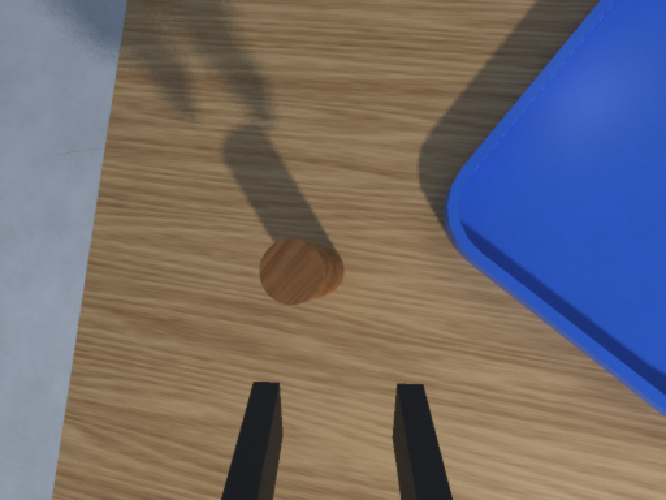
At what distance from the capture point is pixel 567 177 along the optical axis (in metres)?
0.223

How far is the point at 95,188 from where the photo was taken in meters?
0.276

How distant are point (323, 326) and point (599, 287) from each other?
0.493ft

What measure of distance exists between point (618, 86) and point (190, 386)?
0.976 ft

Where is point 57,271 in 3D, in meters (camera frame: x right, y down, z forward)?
(-0.184, 0.014, 0.278)

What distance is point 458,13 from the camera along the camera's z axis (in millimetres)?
240

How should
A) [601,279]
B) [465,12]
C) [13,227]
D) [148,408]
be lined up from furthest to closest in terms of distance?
[13,227] > [148,408] > [465,12] > [601,279]

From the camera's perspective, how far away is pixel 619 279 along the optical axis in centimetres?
21.7

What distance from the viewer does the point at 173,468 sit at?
0.258 metres

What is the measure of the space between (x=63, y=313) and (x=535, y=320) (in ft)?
0.965

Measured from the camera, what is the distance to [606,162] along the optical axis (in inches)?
8.67

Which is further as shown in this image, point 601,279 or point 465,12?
point 465,12

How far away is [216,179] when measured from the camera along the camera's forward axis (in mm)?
261

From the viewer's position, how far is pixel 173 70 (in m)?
0.269

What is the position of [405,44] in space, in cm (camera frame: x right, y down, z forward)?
(4.2, -12.1, 24.4)

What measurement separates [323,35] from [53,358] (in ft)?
0.891

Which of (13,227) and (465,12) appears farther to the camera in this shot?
(13,227)

